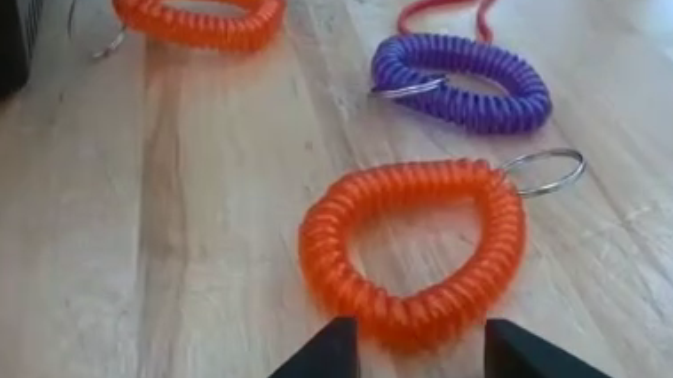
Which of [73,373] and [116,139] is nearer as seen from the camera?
[73,373]

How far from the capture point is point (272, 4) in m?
0.195

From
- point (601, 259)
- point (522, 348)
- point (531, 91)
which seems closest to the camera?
point (522, 348)

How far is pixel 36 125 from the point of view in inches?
6.05

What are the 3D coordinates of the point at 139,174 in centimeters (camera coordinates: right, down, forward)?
(-4.8, -0.3, 14.3)

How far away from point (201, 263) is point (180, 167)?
3.2 centimetres

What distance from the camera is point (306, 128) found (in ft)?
0.532

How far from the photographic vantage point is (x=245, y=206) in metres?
0.138

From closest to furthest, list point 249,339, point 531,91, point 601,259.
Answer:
point 249,339 → point 601,259 → point 531,91

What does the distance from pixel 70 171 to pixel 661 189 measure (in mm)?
156

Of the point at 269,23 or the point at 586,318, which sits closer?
the point at 586,318

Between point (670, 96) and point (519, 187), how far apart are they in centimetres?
8.3

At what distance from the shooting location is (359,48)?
196 mm

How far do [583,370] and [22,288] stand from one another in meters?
0.106

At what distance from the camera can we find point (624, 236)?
141 millimetres

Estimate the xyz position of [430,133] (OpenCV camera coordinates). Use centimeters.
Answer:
(2.7, -1.5, 16.5)

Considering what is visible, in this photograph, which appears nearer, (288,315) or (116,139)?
(288,315)

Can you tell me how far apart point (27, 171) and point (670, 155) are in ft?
0.576

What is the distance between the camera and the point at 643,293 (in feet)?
0.421

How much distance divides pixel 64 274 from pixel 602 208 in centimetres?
13.0

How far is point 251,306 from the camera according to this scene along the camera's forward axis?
118 mm

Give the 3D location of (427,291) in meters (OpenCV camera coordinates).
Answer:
(0.018, 0.021, 0.113)

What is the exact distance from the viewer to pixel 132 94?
16.6 centimetres
